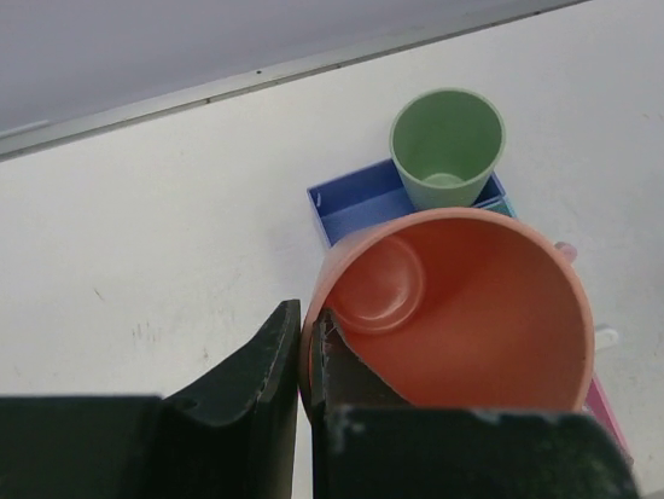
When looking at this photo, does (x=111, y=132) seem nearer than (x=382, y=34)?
Yes

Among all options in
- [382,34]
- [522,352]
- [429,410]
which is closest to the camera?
[429,410]

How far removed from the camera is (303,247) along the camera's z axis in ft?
1.643

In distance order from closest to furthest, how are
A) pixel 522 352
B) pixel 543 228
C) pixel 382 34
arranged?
pixel 522 352 → pixel 543 228 → pixel 382 34

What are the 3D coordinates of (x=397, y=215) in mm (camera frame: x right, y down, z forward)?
(69, -36, 505)

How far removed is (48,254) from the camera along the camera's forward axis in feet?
1.660

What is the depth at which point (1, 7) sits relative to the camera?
0.428 m

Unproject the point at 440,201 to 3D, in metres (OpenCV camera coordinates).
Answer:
(0.089, -0.040, 0.396)

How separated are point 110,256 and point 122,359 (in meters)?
0.111

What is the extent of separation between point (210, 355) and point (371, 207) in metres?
0.225

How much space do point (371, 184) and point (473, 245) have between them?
320 mm

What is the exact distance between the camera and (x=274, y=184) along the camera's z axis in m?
0.524

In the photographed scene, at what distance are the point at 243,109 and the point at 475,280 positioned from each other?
0.444m

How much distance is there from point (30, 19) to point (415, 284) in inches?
18.19

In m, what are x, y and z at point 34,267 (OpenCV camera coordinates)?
(-0.321, 0.019, 0.502)

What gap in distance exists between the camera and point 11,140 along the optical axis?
0.560 metres

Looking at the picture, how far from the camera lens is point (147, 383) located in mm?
461

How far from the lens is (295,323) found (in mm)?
125

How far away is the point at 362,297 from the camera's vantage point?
0.716 feet

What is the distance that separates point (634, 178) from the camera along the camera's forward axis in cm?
51.5

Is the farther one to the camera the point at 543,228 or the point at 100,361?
the point at 543,228

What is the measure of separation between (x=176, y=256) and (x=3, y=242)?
0.652 feet

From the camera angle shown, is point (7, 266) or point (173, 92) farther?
point (173, 92)
